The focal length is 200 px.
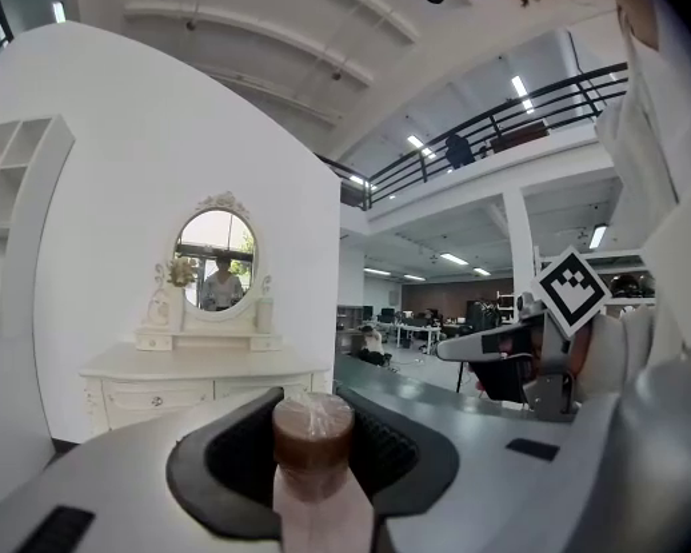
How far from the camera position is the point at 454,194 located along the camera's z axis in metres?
2.767

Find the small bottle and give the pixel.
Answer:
(318,510)

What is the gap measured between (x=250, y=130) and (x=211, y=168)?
43.8 cm

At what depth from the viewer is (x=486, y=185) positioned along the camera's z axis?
2.448m

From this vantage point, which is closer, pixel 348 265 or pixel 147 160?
pixel 147 160

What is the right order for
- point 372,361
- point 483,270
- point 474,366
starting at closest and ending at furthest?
point 474,366, point 372,361, point 483,270

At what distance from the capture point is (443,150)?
10.764 ft

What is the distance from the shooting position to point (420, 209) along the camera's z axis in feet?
10.200

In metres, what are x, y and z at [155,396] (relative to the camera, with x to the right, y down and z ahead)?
(-0.602, 0.386, 0.410)

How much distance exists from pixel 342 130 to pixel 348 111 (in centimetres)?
52.1

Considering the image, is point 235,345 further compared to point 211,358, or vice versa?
point 235,345

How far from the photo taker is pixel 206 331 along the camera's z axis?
0.827 metres

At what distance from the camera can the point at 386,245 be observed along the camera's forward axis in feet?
14.890

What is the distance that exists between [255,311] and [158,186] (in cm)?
89.1

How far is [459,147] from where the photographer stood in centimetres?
294.7

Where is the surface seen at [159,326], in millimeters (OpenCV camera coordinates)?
(-863, 228, 686)

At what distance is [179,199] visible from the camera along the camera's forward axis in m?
0.821

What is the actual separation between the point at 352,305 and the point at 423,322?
2447 mm
